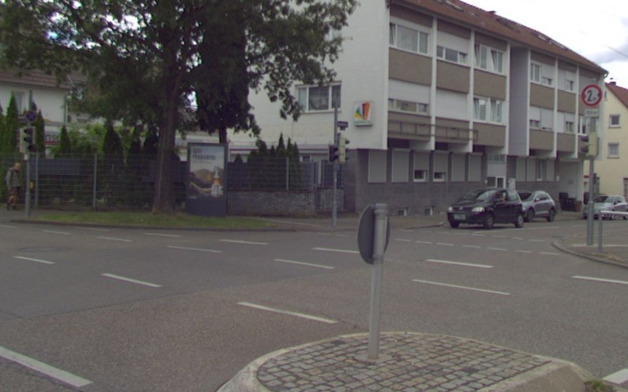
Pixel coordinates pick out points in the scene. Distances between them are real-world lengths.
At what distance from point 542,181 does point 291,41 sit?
99.5ft

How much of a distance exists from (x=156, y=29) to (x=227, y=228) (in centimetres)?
662

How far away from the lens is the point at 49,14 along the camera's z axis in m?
22.0

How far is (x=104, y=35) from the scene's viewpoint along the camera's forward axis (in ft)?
66.7

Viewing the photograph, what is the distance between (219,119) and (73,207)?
6.95m

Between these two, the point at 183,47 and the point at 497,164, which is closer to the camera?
the point at 183,47

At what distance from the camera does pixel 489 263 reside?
41.9ft

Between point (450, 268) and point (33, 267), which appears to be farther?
point (450, 268)

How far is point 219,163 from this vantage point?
22924 mm

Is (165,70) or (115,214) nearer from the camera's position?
(165,70)

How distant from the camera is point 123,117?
21.7 metres

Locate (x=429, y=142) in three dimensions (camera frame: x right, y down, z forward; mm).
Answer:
(5833, -2621, 32717)

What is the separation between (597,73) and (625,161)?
14.7 m

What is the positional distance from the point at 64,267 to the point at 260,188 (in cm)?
1600

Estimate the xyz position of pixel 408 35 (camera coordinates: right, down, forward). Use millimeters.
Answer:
(4649, -7703, 31779)

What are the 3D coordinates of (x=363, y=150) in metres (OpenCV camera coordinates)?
(2.31, -2.06, 30.25)

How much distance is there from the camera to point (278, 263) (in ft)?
39.1

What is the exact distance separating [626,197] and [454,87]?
111 feet

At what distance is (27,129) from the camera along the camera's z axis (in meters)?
22.6

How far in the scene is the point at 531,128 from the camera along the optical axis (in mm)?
41481

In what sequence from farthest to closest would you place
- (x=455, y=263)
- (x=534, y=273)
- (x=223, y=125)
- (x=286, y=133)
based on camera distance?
(x=286, y=133), (x=223, y=125), (x=455, y=263), (x=534, y=273)

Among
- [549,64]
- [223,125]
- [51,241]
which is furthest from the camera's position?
[549,64]

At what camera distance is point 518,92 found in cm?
4085
